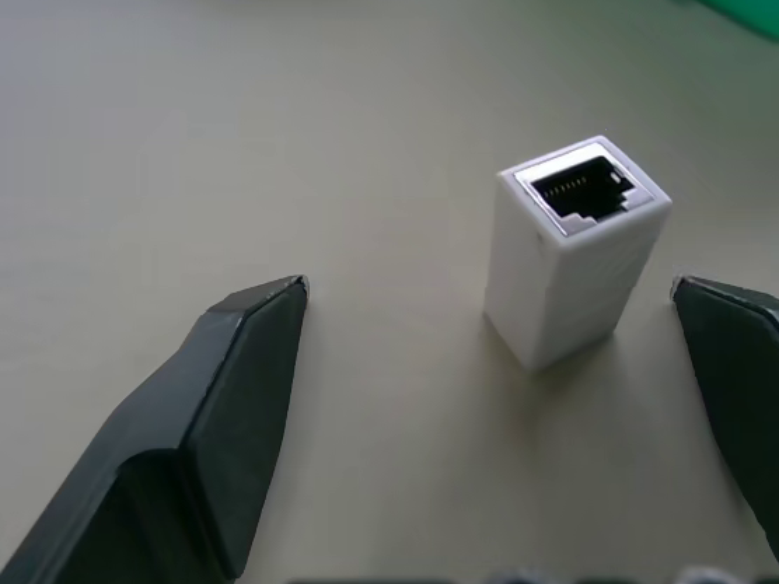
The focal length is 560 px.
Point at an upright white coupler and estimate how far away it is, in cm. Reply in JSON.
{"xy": [575, 252], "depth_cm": 7.6}
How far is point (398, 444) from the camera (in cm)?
8.9
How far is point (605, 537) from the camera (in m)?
0.080
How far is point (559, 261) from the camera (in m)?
0.076
